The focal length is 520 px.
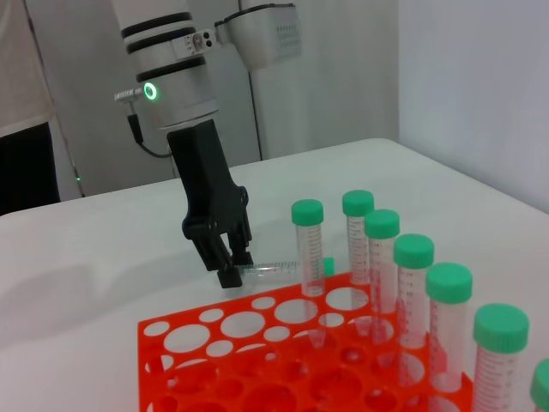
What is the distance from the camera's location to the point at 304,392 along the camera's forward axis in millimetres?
300

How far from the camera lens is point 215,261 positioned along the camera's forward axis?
1.478ft

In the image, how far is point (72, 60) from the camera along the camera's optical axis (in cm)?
188.8

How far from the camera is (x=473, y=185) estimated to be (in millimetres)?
654

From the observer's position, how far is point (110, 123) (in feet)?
6.589

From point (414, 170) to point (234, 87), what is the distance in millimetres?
1414

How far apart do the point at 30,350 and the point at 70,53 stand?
1.681m

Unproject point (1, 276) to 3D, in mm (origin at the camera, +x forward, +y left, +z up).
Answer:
(550, 293, -73)

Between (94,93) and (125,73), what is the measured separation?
5.43 inches

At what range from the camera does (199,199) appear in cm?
42.3

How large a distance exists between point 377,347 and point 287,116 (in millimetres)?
1430

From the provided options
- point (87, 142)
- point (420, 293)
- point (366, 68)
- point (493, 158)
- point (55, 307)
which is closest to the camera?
point (420, 293)

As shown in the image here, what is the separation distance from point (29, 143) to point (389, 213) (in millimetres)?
1126

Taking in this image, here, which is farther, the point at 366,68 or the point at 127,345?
the point at 366,68

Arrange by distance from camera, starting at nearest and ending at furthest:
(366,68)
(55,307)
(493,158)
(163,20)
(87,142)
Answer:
1. (163,20)
2. (55,307)
3. (493,158)
4. (366,68)
5. (87,142)

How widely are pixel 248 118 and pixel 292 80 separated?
548 millimetres

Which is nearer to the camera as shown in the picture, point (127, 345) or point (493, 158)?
point (127, 345)

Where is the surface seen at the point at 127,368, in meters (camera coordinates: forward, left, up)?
(0.403, 0.118, -0.124)

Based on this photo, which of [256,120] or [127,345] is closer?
[127,345]

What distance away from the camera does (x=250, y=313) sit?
41.2 cm

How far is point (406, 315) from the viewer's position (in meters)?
0.309

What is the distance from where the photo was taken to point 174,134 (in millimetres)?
396

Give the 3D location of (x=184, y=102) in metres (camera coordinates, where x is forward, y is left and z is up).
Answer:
(0.387, 0.072, 0.078)
